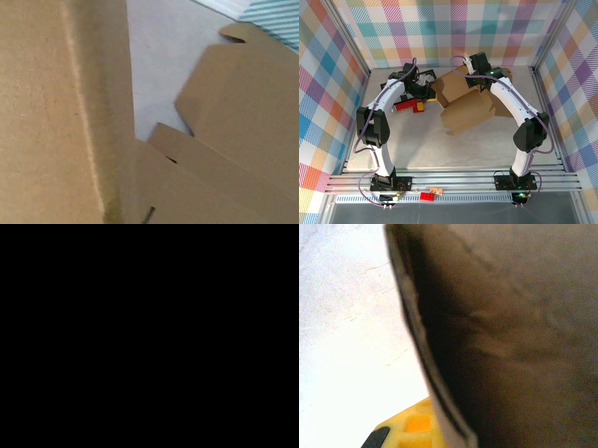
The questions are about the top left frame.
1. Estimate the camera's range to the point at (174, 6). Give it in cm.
43.5 cm
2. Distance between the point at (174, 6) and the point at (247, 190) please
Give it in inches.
9.4 in
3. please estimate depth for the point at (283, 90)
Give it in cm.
42.2 cm
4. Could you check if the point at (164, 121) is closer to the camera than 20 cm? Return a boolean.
false
